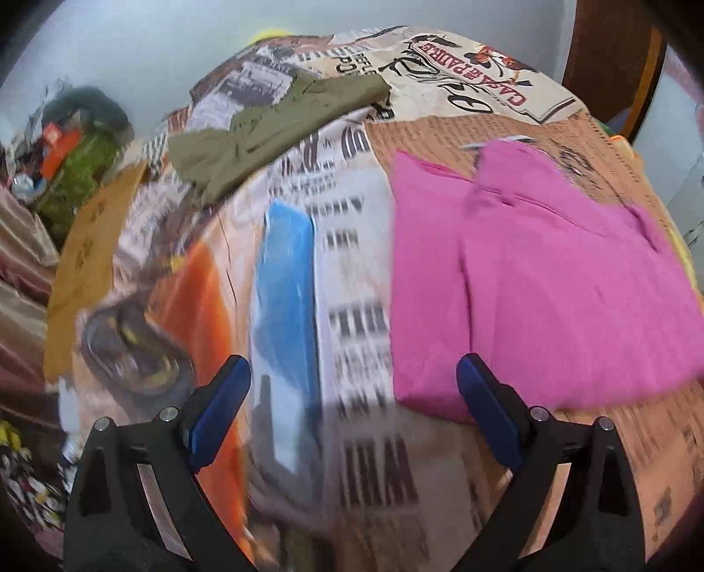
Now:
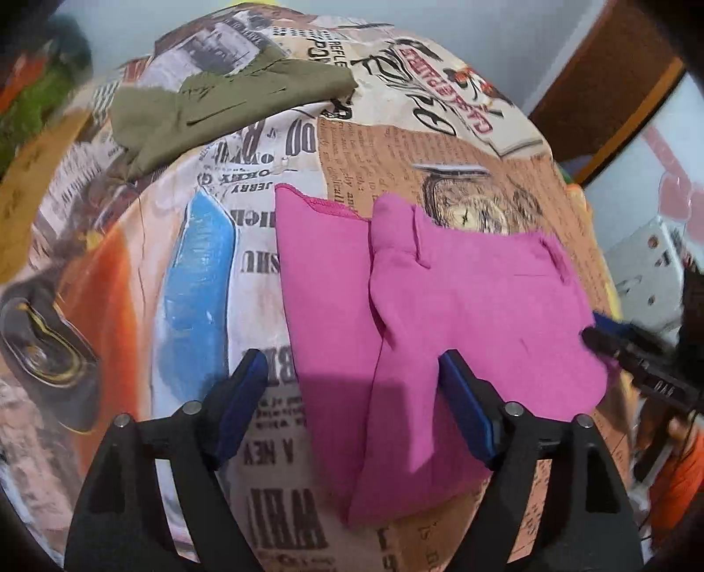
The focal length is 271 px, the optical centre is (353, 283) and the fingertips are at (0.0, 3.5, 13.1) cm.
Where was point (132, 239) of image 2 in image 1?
[217, 250]
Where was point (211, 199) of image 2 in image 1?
[286, 204]
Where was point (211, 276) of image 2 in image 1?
[297, 262]
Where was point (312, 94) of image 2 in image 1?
[353, 103]
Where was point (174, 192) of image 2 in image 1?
[249, 206]
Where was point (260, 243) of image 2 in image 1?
[336, 227]
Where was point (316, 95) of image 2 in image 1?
[357, 103]
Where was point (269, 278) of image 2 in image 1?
[350, 252]
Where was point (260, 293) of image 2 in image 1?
[343, 266]
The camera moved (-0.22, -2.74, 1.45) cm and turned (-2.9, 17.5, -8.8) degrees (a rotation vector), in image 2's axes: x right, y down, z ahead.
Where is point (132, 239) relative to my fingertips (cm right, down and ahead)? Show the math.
Match in image 1: (217, 250)
Lens distortion: too large to triangulate
Depth ≈ 16.0 cm
Right of the camera ≈ -17.5 cm
Down from the camera ≈ -3.5 cm
From the fingertips = (right, down, depth) - fingertips = (-17.5, -3.5, 16.0) - (0.0, 3.5, 13.1) = (-17.5, -7.0, 2.9) cm
Is that point where the fingertips would close? no
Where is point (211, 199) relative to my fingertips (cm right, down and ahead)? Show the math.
Match in image 1: (286, 204)
Lens distortion: too large to triangulate
Depth ≈ 17.1 cm
Right of the camera ≈ -10.3 cm
Down from the camera ≈ -6.1 cm
From the fingertips = (right, down, depth) - fingertips = (-10.3, -6.1, 17.1) - (0.0, 3.5, 13.1) = (-10.3, -9.6, 4.0) cm
Is that point where the fingertips would close? no
